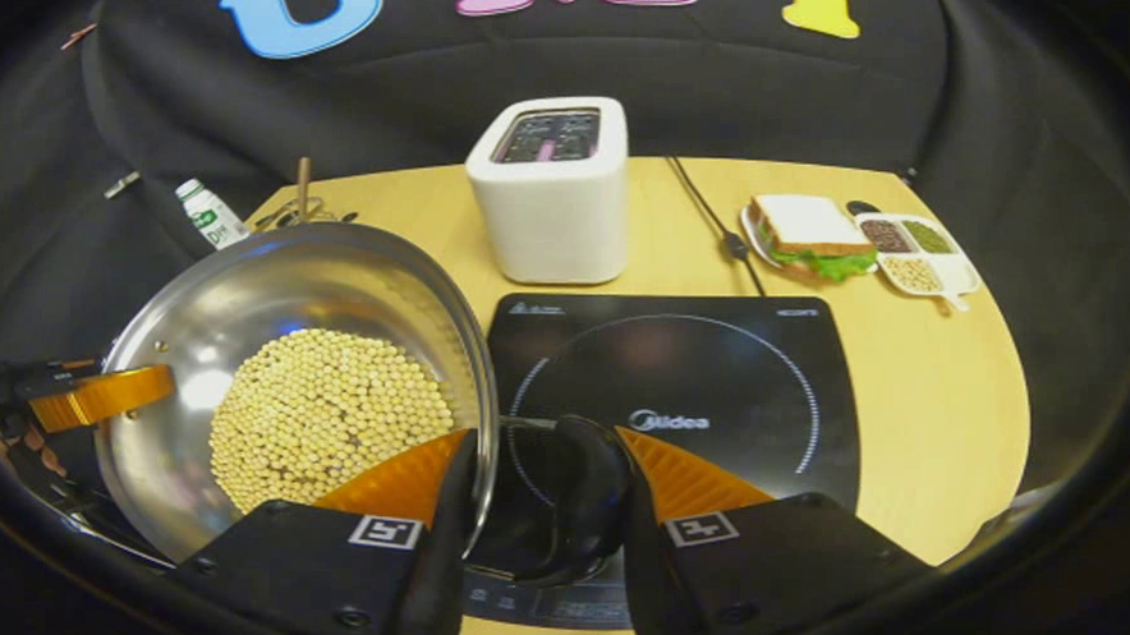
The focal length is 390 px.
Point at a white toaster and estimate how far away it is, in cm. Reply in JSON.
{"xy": [551, 189], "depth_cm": 26.4}
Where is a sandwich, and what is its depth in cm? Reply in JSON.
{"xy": [804, 238], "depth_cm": 29.4}
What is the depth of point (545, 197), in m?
0.271
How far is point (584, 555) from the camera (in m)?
0.086
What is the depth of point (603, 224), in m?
0.288
